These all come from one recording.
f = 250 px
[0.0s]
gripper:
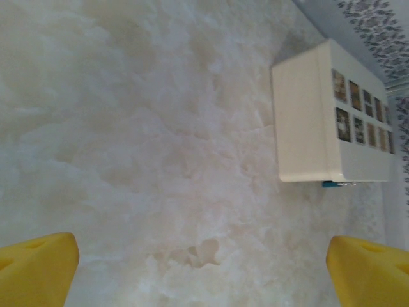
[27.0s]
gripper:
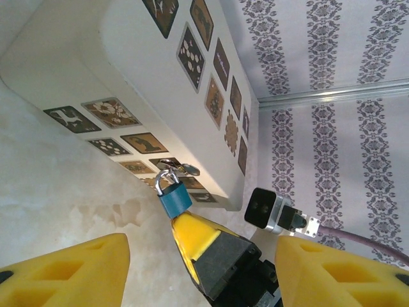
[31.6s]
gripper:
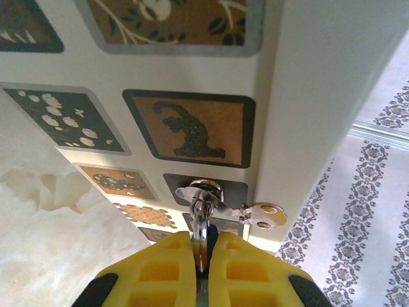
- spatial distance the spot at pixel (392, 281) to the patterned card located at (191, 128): 32 inches
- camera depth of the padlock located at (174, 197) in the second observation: 8 inches
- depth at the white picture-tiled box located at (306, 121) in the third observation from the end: 12 inches
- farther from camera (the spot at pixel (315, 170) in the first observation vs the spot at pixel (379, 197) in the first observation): the spot at pixel (379, 197) in the first observation
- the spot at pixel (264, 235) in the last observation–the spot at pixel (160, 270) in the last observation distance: 2 inches
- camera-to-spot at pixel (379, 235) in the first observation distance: 23 inches
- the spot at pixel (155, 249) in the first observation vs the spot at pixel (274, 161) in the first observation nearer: the spot at pixel (155, 249) in the first observation
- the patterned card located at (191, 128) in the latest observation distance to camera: 2 inches
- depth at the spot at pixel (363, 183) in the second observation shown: 29 inches
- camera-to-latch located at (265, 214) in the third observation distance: 3 inches
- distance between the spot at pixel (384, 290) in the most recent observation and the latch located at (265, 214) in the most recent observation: 30 inches
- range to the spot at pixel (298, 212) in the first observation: 14 inches
